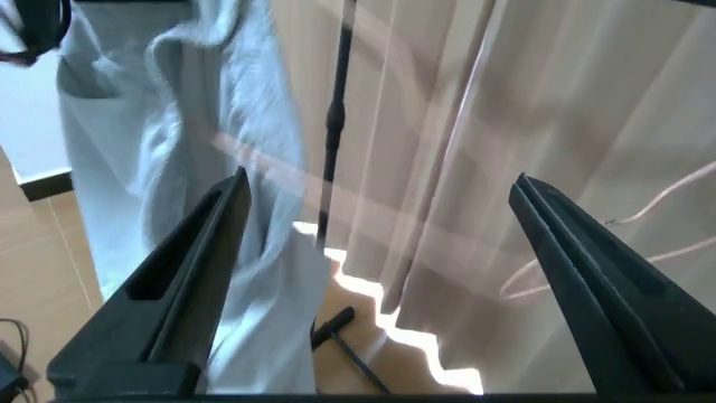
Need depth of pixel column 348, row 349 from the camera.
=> 108.6 centimetres
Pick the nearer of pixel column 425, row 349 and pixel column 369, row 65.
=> pixel column 369, row 65
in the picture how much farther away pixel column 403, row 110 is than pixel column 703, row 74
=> 30.1 centimetres
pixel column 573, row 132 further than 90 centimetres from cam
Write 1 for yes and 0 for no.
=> 0
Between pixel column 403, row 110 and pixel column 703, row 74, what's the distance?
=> 43.9 centimetres
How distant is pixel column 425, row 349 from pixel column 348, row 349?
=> 23.0 centimetres
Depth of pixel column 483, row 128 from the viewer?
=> 63.0 centimetres
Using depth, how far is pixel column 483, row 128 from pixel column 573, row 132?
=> 14.0 centimetres
